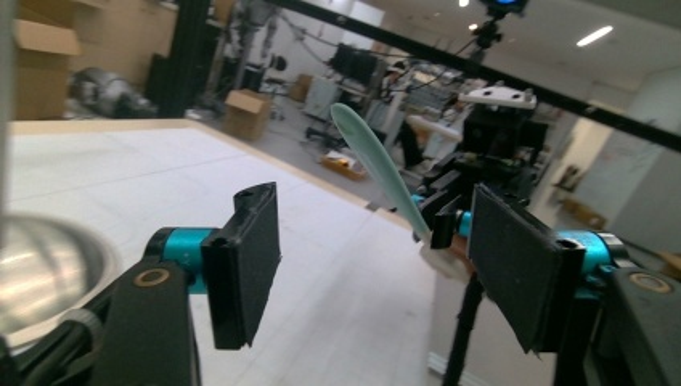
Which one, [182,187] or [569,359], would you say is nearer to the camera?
[569,359]

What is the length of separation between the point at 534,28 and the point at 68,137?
5.302m

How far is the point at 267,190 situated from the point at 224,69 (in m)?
3.841

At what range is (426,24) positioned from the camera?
4676 millimetres

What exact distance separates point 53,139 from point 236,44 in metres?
3.386

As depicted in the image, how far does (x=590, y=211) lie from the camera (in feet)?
14.685

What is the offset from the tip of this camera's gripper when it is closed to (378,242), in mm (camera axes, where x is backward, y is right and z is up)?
(-385, 44, -63)

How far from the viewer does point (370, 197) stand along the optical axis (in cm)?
273.2

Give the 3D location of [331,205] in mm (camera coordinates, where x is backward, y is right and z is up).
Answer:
(-562, -15, -20)

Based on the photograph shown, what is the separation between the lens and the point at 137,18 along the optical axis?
263.5cm

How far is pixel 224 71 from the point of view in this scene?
354.2 centimetres

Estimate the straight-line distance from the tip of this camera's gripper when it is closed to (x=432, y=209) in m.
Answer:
0.141

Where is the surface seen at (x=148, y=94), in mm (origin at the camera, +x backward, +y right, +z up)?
(-2968, -1646, 844)

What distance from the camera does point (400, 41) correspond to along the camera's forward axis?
108.5 centimetres

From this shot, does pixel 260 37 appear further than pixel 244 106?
Yes

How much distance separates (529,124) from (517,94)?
0.027 meters

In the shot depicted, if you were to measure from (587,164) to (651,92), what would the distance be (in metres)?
1.080

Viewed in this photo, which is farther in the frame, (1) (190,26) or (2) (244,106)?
(2) (244,106)

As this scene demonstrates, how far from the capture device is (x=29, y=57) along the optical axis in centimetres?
167.4

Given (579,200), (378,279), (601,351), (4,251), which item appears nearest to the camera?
(601,351)

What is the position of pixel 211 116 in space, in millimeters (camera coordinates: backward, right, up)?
(-3212, -1196, 702)

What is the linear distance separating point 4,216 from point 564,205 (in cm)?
553.1

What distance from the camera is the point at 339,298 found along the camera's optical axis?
1.122 ft

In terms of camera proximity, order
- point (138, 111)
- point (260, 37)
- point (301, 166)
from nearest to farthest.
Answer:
point (138, 111) < point (301, 166) < point (260, 37)

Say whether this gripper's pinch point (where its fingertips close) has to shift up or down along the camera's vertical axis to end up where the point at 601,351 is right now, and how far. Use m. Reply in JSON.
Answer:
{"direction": "down", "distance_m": 0.022}

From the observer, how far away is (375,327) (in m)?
0.321

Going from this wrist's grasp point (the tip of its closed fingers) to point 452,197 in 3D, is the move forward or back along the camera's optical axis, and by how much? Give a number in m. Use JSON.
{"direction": "forward", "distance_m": 0.143}
